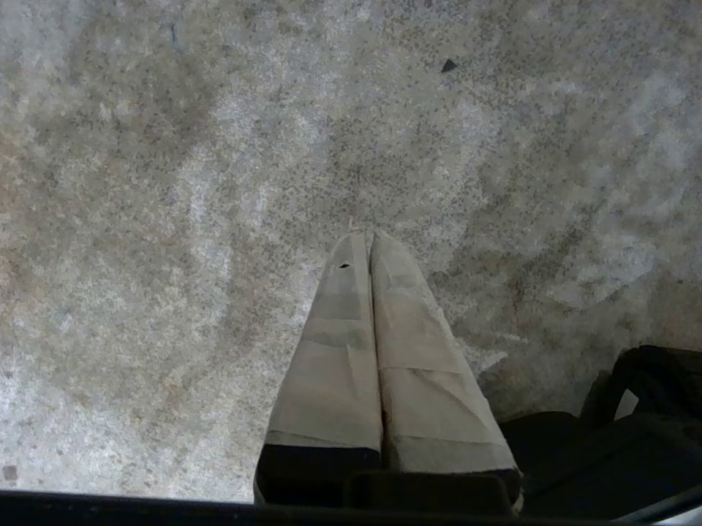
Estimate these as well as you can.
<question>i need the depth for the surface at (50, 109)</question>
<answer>approx. 0.430 m</answer>
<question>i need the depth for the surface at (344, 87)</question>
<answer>approx. 0.435 m</answer>
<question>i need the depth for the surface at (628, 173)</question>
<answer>approx. 0.464 m</answer>
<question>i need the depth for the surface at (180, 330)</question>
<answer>approx. 0.492 m</answer>
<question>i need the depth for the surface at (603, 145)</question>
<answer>approx. 0.456 m</answer>
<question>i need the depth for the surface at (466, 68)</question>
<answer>approx. 0.434 m</answer>
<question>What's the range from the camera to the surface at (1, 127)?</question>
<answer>approx. 0.433 m</answer>
